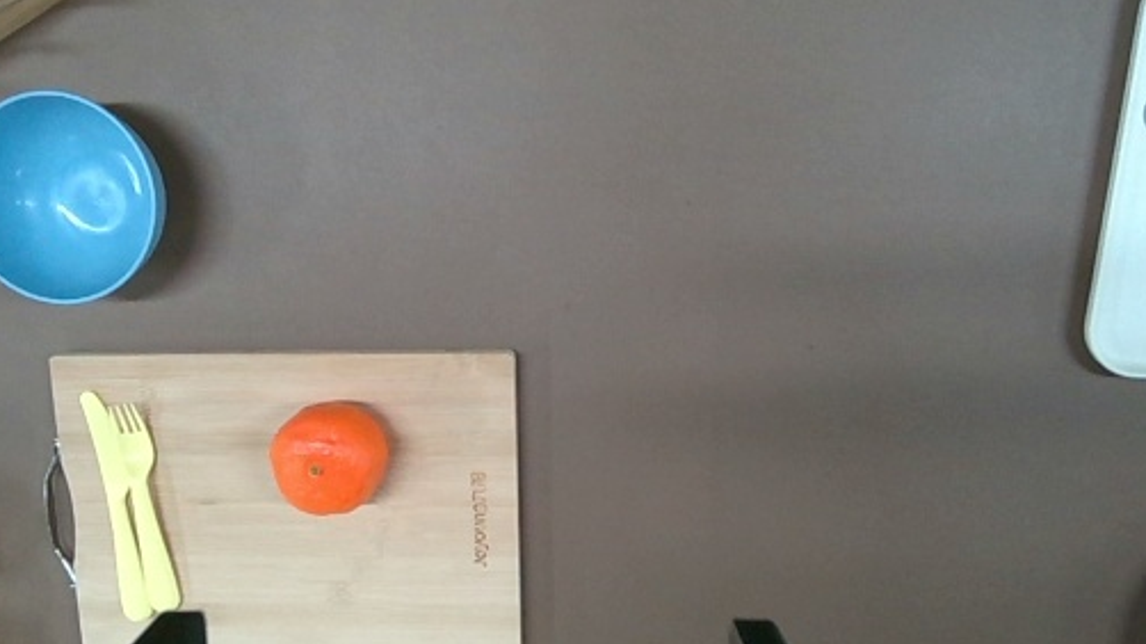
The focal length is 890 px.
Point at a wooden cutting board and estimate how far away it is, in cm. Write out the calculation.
Position in the image: (398, 585)
Edges: (77, 517), (518, 513)
Apparent span = √((518 - 77)² + (517 - 513)²) = 441 px
Real span ≈ 32.3 cm
Distance = focal length · real span / apparent span = 890 · 32.3 / 441 = 65.2 cm
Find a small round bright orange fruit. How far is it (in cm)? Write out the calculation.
Position in the image: (332, 451)
Edges: (270, 459), (389, 459)
Apparent span = 389 - 270 = 119 px
Real span ≈ 7.6 cm
Distance = focal length · real span / apparent span = 890 · 7.6 / 119 = 56.8 cm
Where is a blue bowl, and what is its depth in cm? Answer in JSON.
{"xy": [58, 186], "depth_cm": 59.7}
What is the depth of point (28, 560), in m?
0.662
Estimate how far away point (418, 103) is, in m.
0.589
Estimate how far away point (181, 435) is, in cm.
62.6
